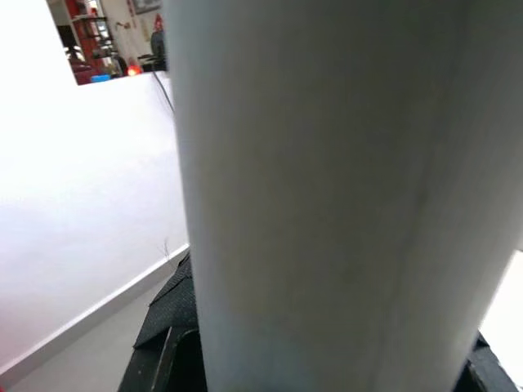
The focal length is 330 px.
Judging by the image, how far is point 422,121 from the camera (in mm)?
43

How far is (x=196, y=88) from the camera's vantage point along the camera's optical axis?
0.049m

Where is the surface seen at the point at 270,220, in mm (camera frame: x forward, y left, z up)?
(51, -1, -5)

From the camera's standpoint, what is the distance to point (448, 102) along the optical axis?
0.042 m

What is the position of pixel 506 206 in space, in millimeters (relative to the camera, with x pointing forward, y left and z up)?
(49, -35, -2)

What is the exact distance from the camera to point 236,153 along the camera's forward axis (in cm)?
4.9

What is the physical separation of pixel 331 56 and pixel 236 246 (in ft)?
0.103

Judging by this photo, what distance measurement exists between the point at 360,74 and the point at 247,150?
18mm

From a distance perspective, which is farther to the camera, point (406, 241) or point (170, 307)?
point (170, 307)

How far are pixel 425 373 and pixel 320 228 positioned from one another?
0.114ft

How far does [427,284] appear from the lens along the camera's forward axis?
51 mm

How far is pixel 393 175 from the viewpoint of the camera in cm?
4.5

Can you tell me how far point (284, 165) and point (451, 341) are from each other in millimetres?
43

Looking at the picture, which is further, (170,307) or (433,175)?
(170,307)

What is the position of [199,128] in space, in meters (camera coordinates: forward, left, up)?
(0.050, 0.010, 0.010)

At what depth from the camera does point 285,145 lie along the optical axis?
46 millimetres

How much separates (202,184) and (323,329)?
0.103ft

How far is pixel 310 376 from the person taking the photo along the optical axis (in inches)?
2.33

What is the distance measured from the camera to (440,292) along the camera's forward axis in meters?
0.052
